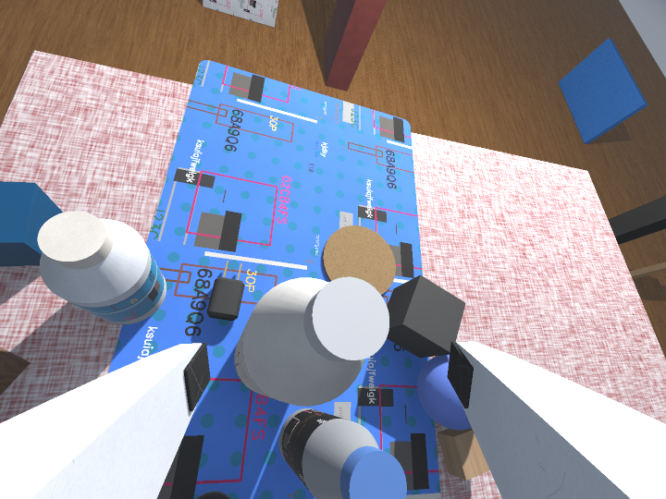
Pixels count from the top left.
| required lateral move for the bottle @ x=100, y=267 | left |
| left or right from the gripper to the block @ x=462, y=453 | right |
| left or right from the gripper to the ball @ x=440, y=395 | right |
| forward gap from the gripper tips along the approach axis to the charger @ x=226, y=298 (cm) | 17 |
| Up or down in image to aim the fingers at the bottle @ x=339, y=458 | down |
